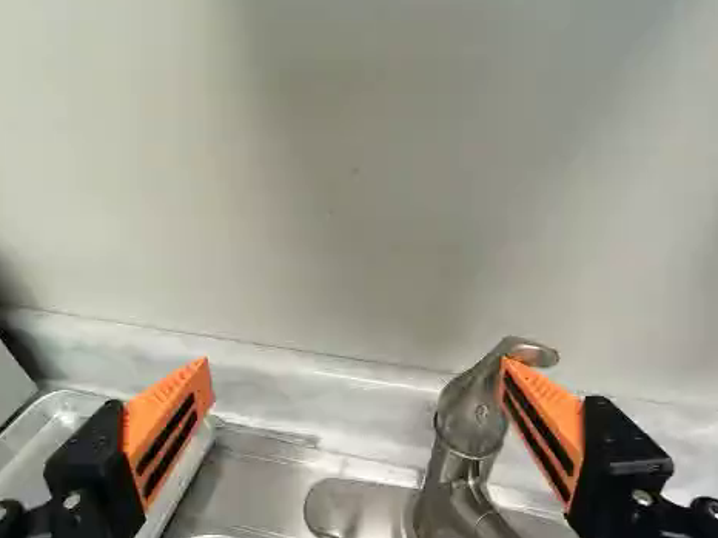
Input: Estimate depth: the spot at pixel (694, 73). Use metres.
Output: 0.21 m
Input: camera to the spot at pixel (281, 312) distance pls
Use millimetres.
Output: 370 mm
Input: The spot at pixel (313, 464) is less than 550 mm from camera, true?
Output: Yes
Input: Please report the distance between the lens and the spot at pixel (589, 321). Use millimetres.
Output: 312 mm
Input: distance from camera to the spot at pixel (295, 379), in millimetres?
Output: 389 mm
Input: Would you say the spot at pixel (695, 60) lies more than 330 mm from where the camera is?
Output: No
